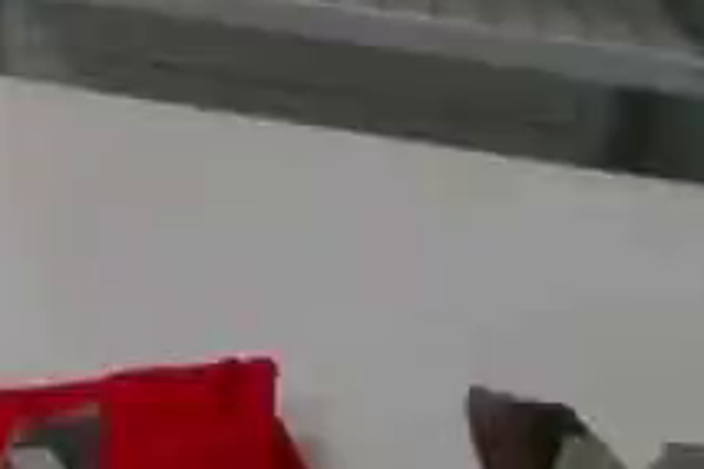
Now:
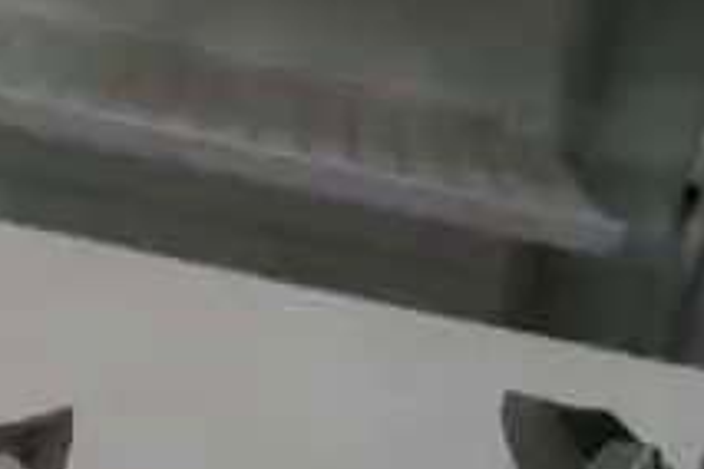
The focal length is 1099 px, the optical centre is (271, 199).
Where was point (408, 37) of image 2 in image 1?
out of view
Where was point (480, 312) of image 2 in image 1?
[577, 167]
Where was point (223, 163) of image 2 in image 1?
[301, 26]
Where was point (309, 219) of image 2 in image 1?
[395, 81]
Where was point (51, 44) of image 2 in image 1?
out of view
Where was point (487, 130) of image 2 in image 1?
out of view
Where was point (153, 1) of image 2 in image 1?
out of view
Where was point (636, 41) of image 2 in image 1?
out of view
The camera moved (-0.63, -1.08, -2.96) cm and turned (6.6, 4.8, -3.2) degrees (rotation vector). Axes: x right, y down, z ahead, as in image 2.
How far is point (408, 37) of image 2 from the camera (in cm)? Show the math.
Same point in image 1: out of view, so can't triangulate
Estimated depth ~ 151.9 cm
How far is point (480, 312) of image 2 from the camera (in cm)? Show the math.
Same point in image 1: (577, 167)
Lens distortion: small
Without the rotation = (577, 167) rotated by (-6.6, -4.8, 3.2) degrees = (479, 308)
Shift in y = 308 - 312 = -4 px, too small to triangulate
Estimated depth ~ 158.7 cm
